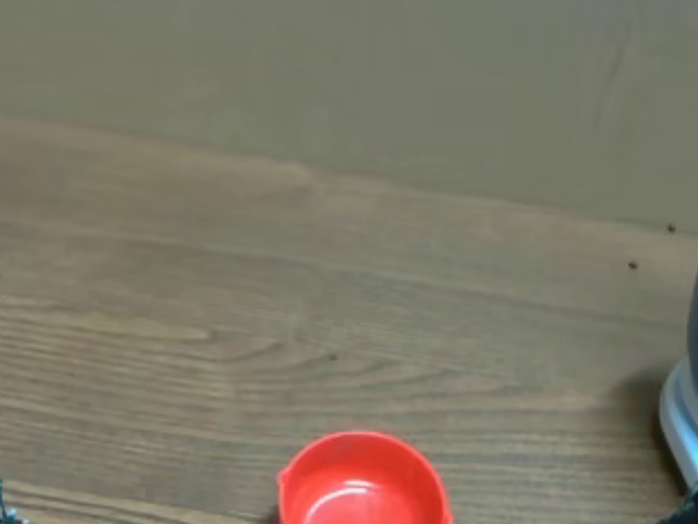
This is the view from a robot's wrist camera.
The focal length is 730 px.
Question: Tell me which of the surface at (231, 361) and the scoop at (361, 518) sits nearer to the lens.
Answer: scoop at (361, 518)

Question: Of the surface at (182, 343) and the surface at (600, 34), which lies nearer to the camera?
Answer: surface at (182, 343)

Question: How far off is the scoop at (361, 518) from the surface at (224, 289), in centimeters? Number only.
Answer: 18.4

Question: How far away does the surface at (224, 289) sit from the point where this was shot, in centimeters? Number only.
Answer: 43.5

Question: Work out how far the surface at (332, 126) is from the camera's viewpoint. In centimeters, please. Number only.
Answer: 59.7

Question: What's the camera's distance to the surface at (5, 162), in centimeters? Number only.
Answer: 53.3

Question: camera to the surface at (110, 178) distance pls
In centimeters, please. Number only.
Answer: 53.8

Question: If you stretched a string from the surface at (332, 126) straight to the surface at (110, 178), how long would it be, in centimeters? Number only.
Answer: 17.9

